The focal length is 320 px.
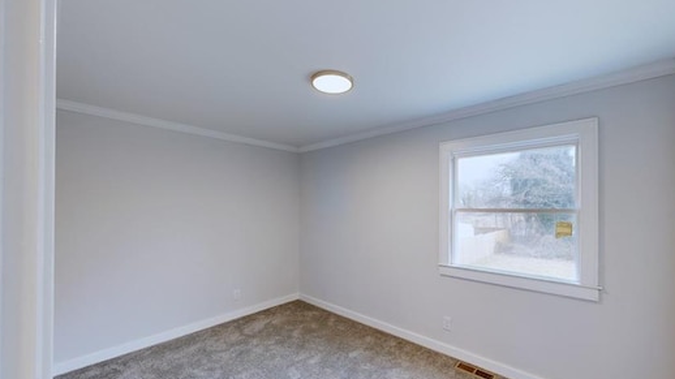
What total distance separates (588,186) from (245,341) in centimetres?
322

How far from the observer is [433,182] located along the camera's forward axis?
300 cm

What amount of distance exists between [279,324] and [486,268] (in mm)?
2300

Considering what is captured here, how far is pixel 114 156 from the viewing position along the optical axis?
10.1 feet

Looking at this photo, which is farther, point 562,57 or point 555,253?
point 555,253

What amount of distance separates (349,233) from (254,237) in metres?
1.20

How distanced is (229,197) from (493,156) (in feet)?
9.36

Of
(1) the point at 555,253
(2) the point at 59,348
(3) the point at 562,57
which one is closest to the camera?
(3) the point at 562,57

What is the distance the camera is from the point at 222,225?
3.74 metres

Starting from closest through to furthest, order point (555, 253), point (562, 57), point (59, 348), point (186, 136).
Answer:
point (562, 57) < point (555, 253) < point (59, 348) < point (186, 136)

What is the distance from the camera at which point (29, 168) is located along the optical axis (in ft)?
0.99

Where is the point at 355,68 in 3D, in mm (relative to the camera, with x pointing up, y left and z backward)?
(754, -121, -2044)

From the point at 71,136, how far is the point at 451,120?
3256 mm

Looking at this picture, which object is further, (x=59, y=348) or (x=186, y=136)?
(x=186, y=136)

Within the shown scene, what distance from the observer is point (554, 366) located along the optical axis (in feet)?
7.10

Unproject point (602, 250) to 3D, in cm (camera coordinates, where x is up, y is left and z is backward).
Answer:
(-41, -179, -200)

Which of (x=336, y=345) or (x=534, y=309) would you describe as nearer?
(x=534, y=309)

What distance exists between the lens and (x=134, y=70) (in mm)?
2199

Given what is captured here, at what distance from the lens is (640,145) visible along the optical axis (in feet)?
6.23

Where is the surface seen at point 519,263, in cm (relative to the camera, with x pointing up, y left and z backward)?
(-60, -147, -244)

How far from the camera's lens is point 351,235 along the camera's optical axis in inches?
150

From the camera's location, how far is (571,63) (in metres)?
1.88

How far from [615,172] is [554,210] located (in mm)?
440
